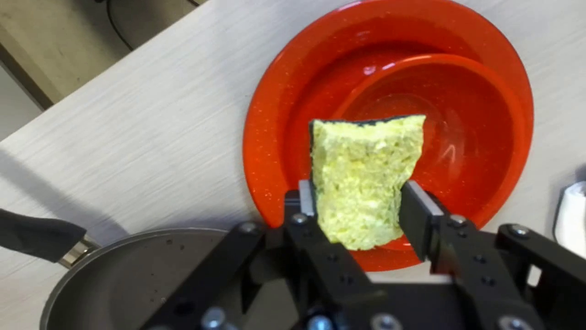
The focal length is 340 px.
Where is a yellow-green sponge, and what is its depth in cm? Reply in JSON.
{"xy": [368, 176], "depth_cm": 15.7}
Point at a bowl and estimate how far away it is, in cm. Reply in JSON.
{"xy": [471, 119], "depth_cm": 28.4}
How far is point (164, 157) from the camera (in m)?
0.317
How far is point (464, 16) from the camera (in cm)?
26.4
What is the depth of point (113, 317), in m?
0.390
